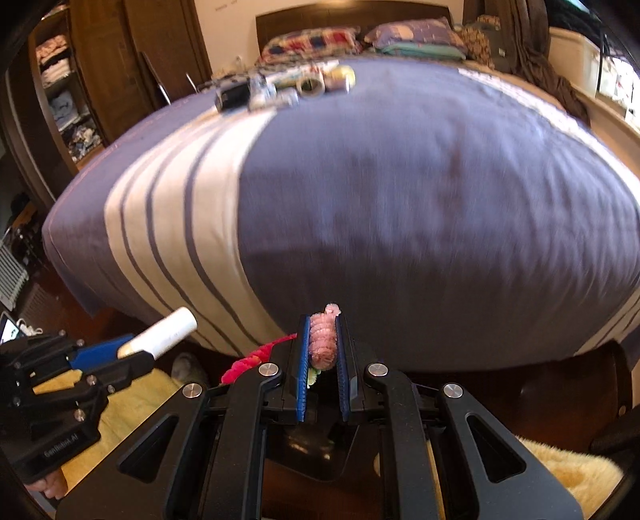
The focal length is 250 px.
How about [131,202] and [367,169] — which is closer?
[367,169]

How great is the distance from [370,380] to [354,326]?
0.114 meters

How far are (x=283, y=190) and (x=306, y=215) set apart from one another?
0.023 metres

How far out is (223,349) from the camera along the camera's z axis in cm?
32.9

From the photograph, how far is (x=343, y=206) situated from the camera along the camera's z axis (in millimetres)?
144

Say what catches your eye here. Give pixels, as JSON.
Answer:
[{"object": "twisted fuzzy cord", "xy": [323, 340]}]

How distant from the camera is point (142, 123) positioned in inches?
23.08

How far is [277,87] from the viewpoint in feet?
0.886

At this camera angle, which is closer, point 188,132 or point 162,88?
point 188,132

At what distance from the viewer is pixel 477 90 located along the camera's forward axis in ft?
1.057

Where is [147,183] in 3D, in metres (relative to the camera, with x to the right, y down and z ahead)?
(-0.167, -0.079, 0.188)

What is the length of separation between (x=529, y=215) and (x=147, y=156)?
0.406 m

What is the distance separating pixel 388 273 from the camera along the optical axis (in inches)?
5.75

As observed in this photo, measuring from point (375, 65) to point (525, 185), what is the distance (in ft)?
2.202

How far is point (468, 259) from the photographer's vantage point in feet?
0.429

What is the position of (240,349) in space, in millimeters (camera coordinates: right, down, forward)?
(-106, 115, 307)

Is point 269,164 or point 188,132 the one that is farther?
point 188,132

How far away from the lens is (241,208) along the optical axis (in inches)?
6.19
